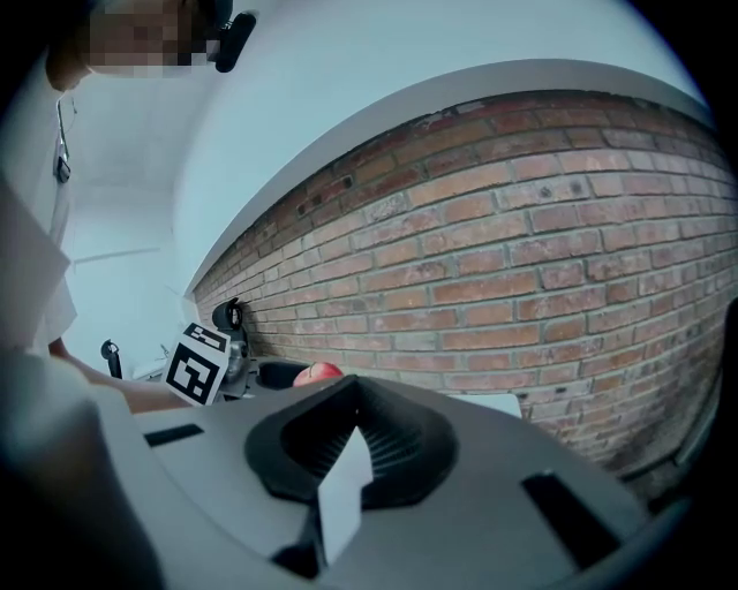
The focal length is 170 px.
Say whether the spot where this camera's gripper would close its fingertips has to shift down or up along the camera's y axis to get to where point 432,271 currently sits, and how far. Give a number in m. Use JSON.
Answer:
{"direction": "up", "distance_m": 0.105}

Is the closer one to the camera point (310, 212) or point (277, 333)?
point (310, 212)

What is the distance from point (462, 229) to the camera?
13.14 inches

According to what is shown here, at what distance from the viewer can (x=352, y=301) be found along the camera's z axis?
1.665 feet

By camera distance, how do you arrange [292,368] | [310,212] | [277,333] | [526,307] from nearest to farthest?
[292,368] < [526,307] < [310,212] < [277,333]

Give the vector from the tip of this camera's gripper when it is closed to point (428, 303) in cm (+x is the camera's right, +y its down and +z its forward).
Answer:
(15.8, -3.0, 29.5)

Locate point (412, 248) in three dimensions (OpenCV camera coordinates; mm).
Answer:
(112, -108, 396)

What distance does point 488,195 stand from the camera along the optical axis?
29.2cm

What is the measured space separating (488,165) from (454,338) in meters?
0.398

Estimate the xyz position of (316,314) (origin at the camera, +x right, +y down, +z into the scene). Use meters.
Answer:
(-0.167, 0.070, 0.590)

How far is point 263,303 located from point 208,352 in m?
0.700

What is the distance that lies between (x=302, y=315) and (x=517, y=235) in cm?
67.5

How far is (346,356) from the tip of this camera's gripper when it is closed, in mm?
482

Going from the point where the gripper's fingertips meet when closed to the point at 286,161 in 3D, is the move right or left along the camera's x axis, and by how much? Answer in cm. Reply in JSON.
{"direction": "left", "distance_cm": 18.8}

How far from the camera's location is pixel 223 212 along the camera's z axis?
0.561 meters

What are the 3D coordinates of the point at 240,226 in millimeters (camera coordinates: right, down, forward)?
(-510, -278, 602)

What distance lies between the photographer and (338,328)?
55.4 cm

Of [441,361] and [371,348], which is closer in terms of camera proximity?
[441,361]

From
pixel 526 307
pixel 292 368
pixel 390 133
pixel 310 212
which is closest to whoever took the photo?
pixel 292 368

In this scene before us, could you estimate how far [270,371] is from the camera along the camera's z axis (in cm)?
23.5

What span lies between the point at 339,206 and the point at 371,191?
0.106m

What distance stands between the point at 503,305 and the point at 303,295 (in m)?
0.591

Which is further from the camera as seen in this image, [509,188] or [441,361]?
[441,361]

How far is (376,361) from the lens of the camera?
50.4cm

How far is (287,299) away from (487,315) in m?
0.657

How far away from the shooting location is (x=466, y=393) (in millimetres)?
386

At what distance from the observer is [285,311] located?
680 millimetres
